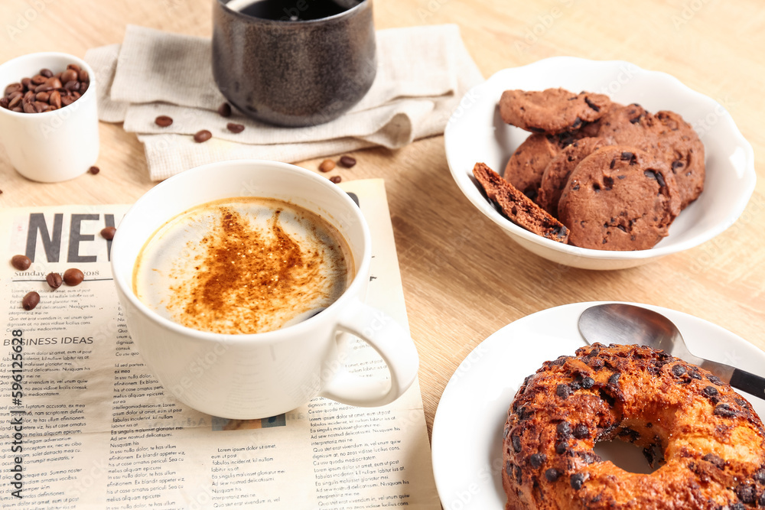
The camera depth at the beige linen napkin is 55cm.
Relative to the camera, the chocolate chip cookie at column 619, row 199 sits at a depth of 45cm.
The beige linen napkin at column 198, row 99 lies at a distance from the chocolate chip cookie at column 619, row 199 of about 24cm.
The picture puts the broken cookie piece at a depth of 46cm.
